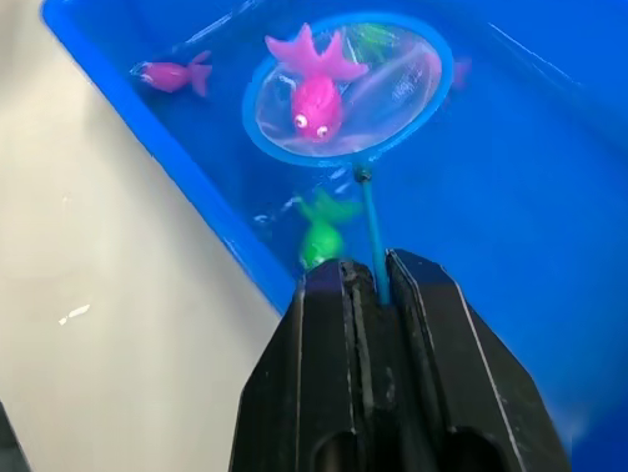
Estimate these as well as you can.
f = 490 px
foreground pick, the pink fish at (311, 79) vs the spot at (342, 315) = spot at (342, 315)
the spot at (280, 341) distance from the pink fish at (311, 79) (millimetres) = 137
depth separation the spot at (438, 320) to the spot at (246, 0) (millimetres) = 201
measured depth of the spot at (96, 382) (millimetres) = 234
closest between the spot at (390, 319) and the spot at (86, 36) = spot at (390, 319)
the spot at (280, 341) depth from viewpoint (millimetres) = 66
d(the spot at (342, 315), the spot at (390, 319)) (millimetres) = 9
